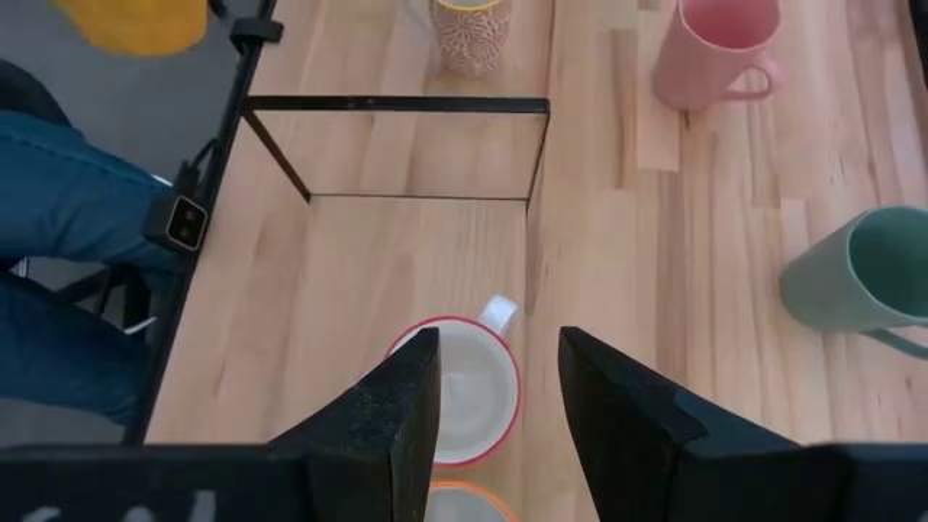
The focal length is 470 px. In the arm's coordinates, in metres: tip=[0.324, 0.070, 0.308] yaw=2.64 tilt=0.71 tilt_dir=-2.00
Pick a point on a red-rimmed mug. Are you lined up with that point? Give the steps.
Red-rimmed mug: at (457, 390)
Going straight down, the gripper lands at: (494, 397)
Offset right in the picture ≈ -0.023 m
Offset up in the picture ≈ 0.004 m
Picture right, in the arm's axes = (cos(yaw), sin(yaw)) = (cos(2.64), sin(2.64)) = (-0.877, 0.481)
Picture up, in the arm's axes = (-sin(yaw), cos(yaw)) = (-0.481, -0.877)
Move = offset right × picture right + offset up × picture up = -0.023 × (-0.877, 0.481) + 0.004 × (-0.481, -0.877) = (0.018, -0.015) m
New position = tip + move = (0.324, 0.070) + (0.018, -0.015) = (0.342, 0.055) m
Distance to move = √(0.018² + (-0.015)²) = 0.023 m
Lined up (within 0.02 m)? 0.023 ≥ 0.02, so no
